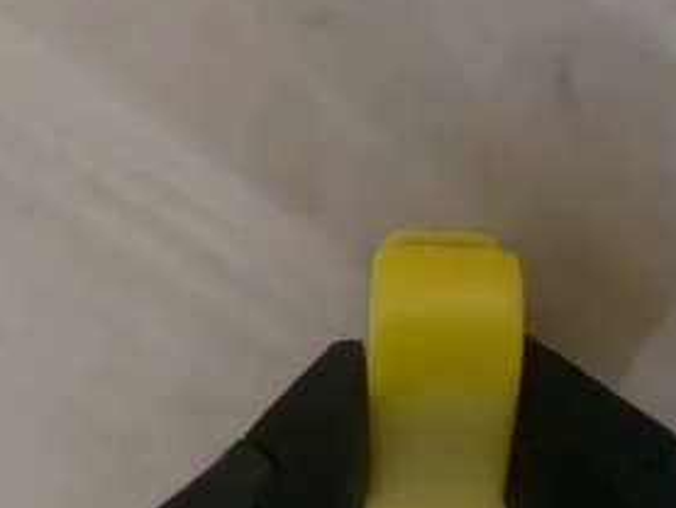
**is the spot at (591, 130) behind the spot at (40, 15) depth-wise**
No.

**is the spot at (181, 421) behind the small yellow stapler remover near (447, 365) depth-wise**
Yes.

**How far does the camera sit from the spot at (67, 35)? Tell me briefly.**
Maybe 125 mm.

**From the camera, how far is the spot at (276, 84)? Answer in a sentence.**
Its depth is about 116 mm.

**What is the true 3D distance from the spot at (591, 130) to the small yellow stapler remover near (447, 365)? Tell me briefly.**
approx 41 mm

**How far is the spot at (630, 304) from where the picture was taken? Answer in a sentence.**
It's roughly 106 mm from the lens.

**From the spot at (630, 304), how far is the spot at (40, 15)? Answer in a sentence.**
My estimate is 101 mm.

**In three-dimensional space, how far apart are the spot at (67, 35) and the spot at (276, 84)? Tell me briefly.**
About 37 mm, straight-line.

